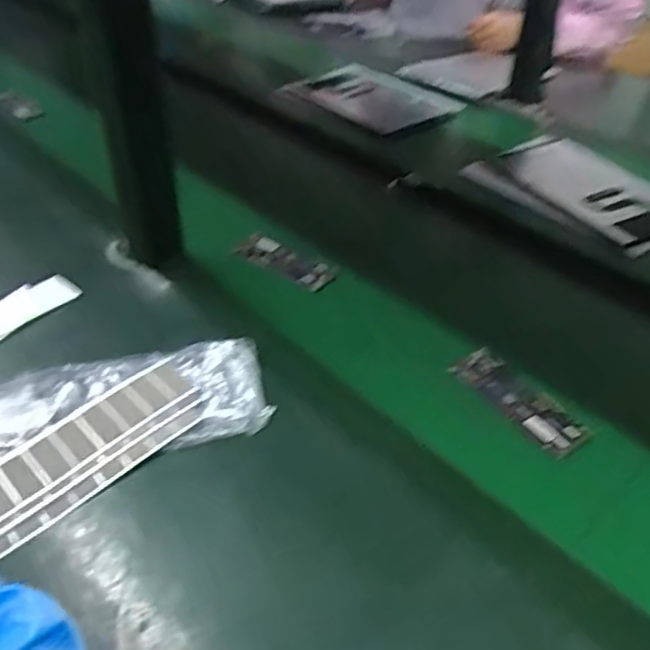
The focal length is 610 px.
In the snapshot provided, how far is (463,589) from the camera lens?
0.401 m

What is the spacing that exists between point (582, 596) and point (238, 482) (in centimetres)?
24.7

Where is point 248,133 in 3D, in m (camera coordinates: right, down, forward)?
(-0.146, -0.366, 1.171)

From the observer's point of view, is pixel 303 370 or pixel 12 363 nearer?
pixel 303 370

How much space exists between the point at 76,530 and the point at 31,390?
5.39 inches

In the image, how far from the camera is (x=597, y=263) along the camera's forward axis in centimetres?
72.8

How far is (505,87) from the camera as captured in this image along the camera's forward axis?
1.096 m

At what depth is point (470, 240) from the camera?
79.5 cm

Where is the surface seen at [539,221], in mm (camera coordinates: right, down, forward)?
(264, -128, 755)

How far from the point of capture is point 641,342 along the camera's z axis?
0.720 meters

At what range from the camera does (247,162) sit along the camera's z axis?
4.127 ft

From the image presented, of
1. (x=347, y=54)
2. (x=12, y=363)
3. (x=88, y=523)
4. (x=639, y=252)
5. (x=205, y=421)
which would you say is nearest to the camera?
(x=88, y=523)

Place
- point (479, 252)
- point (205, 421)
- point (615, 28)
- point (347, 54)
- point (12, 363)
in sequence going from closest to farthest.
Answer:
point (205, 421)
point (12, 363)
point (479, 252)
point (615, 28)
point (347, 54)

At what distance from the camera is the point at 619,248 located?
2.339 feet

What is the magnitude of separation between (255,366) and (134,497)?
0.471 ft

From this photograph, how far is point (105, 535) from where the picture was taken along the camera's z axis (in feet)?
1.418

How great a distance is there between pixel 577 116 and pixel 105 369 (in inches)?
56.32

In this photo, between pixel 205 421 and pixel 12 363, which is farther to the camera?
pixel 12 363

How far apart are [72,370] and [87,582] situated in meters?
0.191

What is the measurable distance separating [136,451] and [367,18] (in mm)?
1345

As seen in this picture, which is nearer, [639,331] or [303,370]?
[303,370]

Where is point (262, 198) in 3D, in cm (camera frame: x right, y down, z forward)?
(-13.9, -28.4, 136.8)

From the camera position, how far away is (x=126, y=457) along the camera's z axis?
18.27 inches
